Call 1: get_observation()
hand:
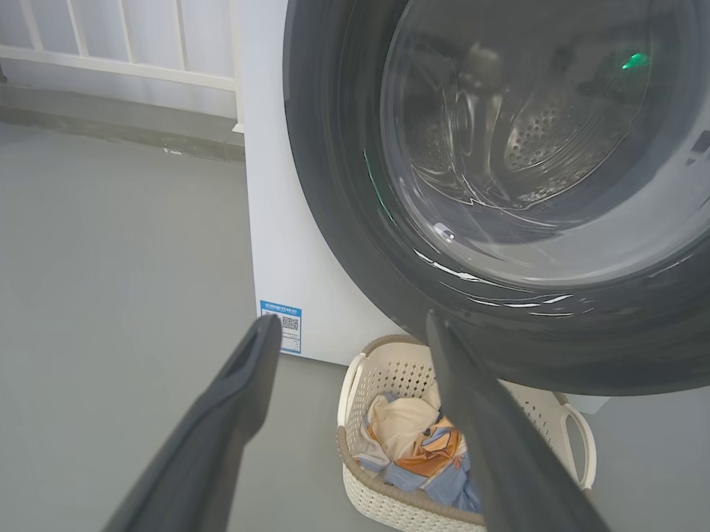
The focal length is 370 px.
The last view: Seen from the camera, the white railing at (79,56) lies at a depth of 112.2 cm.
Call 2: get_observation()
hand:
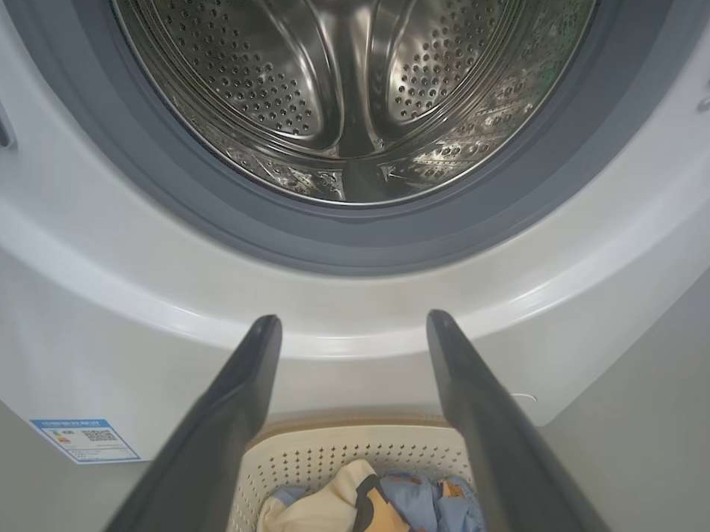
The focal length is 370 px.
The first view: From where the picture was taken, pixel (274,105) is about 38.6 cm away.
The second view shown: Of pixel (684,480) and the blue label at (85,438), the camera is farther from pixel (684,480).
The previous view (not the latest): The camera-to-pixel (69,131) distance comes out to 125.4 cm.
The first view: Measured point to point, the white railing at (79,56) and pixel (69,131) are 26.1 cm apart.
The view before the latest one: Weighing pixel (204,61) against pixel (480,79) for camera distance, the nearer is pixel (480,79).
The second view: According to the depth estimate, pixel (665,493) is 45.1 cm from the camera.
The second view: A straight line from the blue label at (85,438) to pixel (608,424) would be 63.9 cm long.
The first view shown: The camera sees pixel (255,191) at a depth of 45.0 cm.
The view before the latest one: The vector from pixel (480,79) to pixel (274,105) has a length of 21.5 cm.
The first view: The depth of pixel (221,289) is 77.7 cm.
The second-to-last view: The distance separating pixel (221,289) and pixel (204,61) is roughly 74.3 cm.
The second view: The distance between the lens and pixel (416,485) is 36.2 cm.
